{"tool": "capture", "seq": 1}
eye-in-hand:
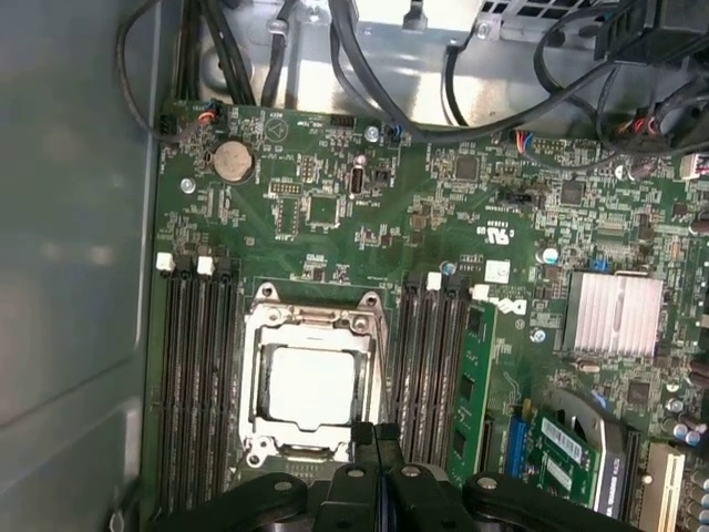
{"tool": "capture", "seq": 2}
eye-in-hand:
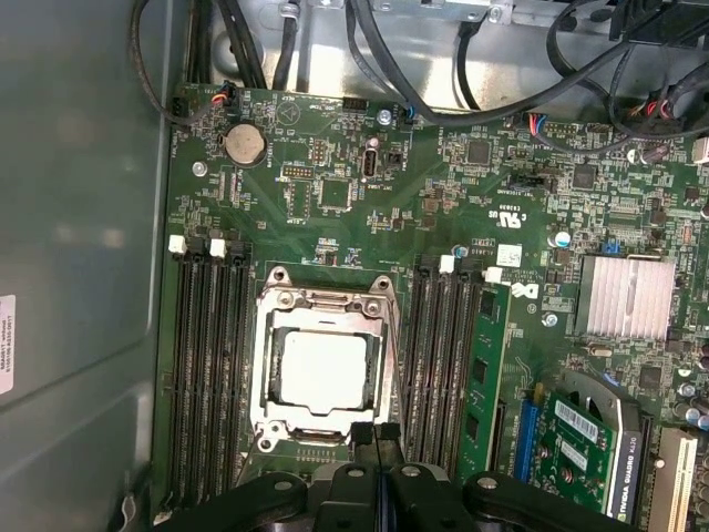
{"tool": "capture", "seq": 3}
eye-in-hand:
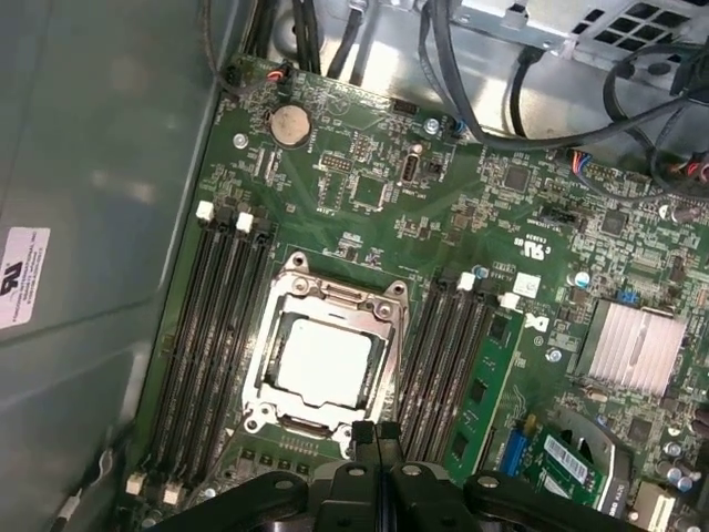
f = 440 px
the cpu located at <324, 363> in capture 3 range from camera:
9.1 in
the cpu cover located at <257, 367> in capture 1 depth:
9.2 in
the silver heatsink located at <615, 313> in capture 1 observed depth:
9.0 in
